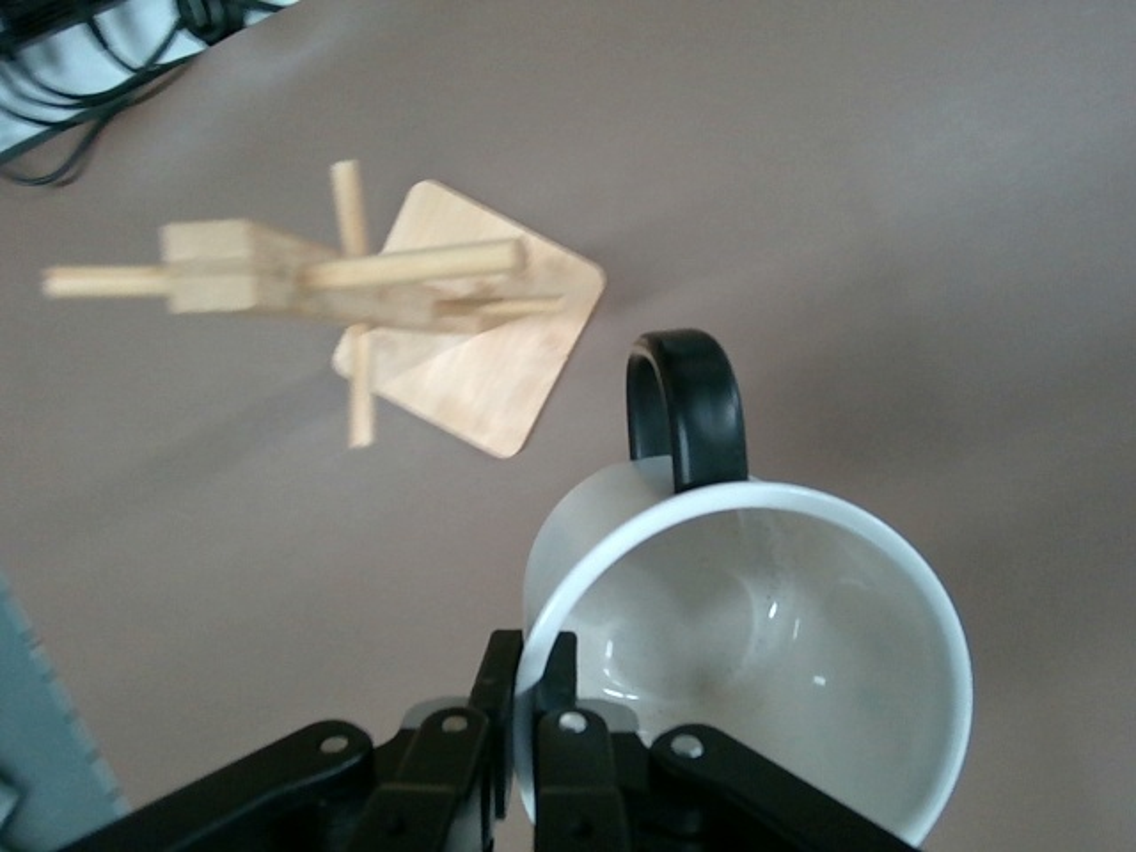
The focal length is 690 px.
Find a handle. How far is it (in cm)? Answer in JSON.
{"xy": [684, 400], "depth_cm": 14.3}
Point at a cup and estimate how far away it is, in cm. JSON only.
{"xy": [758, 611], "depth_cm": 21.2}
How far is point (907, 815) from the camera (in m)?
0.151
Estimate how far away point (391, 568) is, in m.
0.557
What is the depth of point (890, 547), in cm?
14.2
